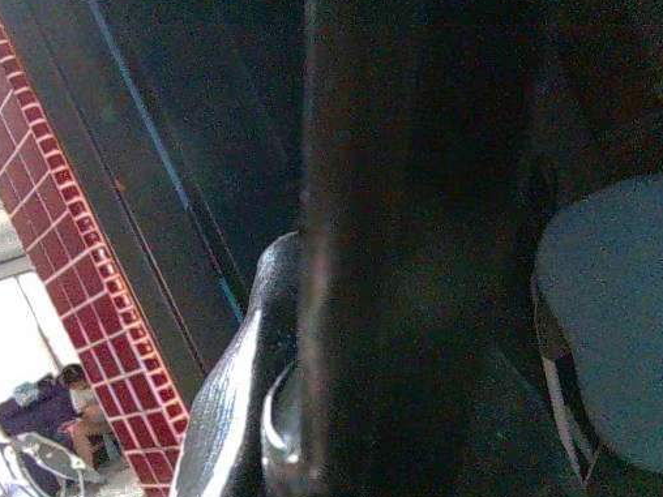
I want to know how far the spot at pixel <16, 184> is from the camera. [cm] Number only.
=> 62.8
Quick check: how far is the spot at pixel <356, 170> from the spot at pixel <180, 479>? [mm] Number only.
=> 42
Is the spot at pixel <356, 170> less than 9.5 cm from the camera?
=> Yes.
